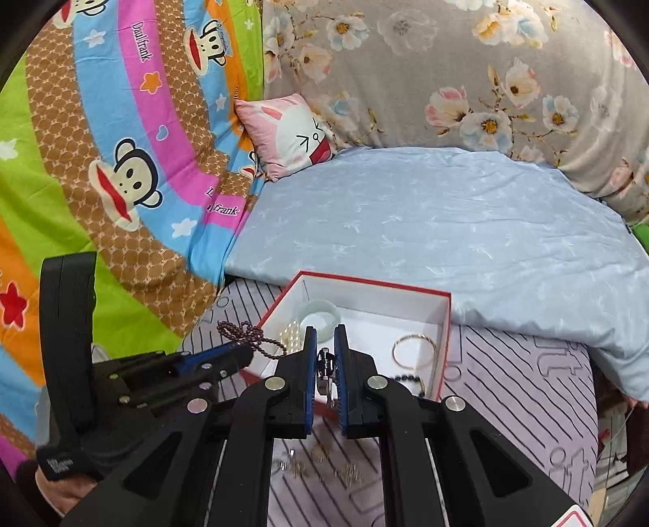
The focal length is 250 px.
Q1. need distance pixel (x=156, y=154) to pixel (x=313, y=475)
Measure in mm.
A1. 695

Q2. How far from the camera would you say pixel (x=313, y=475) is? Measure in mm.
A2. 207

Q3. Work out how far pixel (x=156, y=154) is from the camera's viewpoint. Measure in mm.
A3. 460

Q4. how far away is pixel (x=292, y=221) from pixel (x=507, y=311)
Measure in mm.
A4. 484

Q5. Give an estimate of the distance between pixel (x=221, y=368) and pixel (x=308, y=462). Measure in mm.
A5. 169

